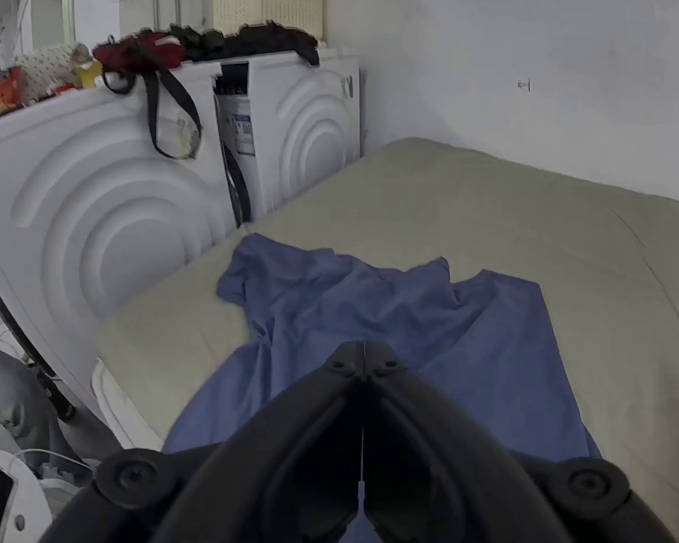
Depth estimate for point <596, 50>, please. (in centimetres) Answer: about 63.8 cm
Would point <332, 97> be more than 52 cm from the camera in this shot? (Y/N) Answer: Y
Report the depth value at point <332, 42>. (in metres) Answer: about 1.167 m
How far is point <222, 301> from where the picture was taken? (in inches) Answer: about 20.0 in
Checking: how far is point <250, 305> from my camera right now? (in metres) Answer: about 0.491 m
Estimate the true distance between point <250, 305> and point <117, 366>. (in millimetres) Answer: about 231 mm
